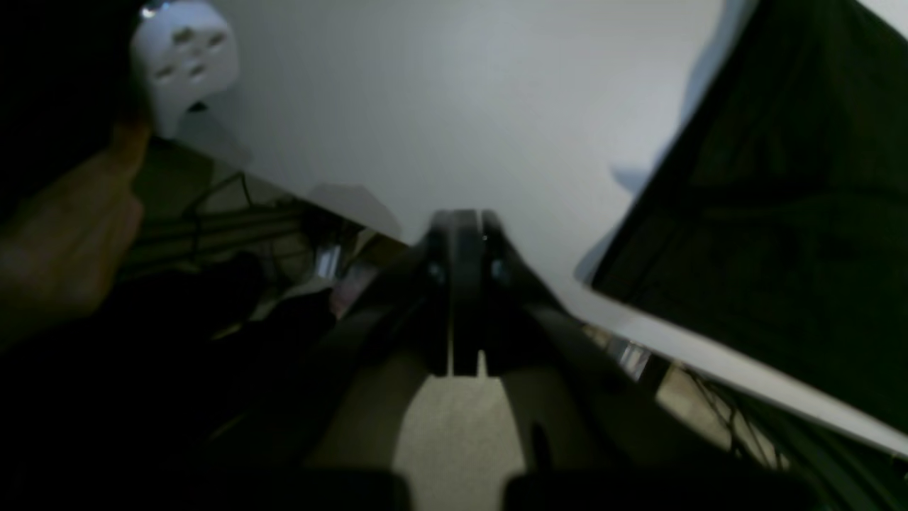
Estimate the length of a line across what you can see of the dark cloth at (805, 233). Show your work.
True size: about 19.3 cm
Opposite edges: (750, 355), (898, 33)
Size in the image = sqrt((898 - 750)^2 + (355 - 33)^2) = 354 px
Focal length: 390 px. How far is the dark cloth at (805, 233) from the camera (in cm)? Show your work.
Depth = focal length * true size / size in the image = 390 * 19.3 / 354 = 21.3 cm
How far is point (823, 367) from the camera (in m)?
0.236
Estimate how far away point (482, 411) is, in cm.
122.6
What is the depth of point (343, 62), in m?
0.247
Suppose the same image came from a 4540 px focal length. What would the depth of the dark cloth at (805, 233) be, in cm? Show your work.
Depth = focal length * true size / size in the image = 4540 * 19.3 / 354 = 247.5 cm
